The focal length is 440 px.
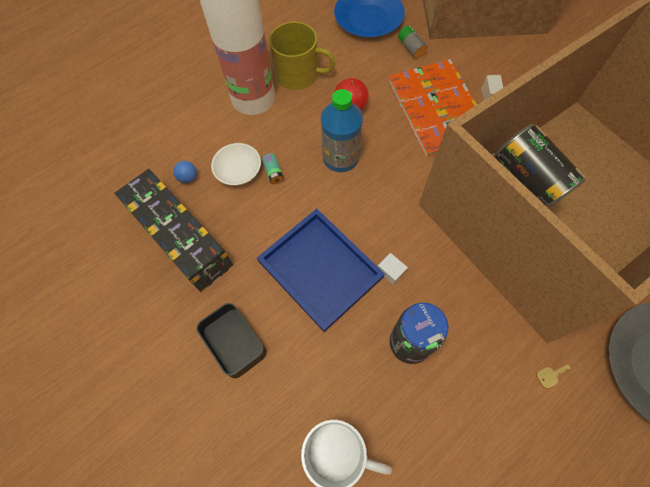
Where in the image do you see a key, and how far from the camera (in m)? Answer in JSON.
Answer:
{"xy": [550, 376], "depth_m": 0.658}

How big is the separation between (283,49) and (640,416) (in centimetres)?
87.1

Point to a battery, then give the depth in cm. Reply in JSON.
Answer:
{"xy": [413, 42], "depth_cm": 89.1}

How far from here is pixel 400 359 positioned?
26.22 inches

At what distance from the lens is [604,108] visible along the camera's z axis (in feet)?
2.677

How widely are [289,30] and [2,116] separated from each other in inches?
23.30

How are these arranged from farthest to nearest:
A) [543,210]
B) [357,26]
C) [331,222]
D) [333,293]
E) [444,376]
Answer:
1. [357,26]
2. [331,222]
3. [333,293]
4. [444,376]
5. [543,210]

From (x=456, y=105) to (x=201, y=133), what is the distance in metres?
0.490

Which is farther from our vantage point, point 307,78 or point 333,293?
point 307,78

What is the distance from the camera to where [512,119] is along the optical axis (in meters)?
0.692

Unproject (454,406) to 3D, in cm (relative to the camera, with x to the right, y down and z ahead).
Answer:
(18.9, 23.7, 64.8)

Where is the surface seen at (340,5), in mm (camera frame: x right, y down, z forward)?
(32, -512, 955)

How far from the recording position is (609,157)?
0.807 meters

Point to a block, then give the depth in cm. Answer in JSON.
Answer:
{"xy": [392, 268], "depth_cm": 70.9}

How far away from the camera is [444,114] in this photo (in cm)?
83.7

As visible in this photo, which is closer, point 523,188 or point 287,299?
point 523,188

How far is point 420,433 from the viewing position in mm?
635

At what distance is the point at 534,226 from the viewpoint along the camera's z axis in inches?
21.55

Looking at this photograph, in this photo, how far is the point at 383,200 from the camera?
785 mm

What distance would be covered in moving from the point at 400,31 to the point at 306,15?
0.212 m

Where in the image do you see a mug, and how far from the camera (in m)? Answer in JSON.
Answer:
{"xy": [336, 455], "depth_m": 0.622}
